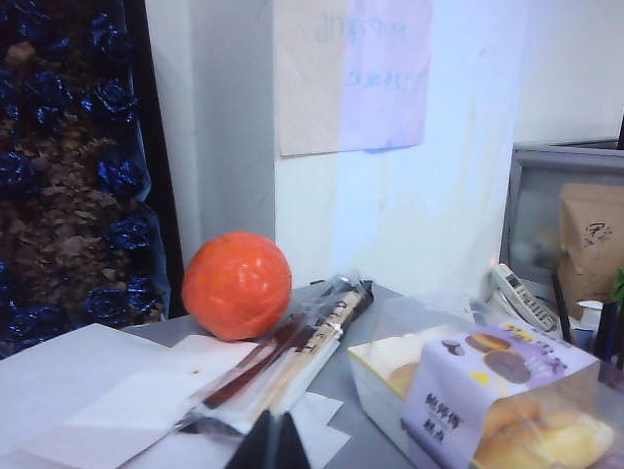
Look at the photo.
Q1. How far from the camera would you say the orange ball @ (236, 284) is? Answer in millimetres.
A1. 303 mm.

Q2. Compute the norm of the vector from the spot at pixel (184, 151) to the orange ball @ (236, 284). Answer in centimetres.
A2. 43.1 cm.

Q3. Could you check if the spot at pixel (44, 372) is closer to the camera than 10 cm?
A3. No.

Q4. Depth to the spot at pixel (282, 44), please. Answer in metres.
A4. 0.522 m.

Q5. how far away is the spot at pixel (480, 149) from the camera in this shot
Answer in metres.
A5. 0.856 m.

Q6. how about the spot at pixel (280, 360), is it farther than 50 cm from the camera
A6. No.

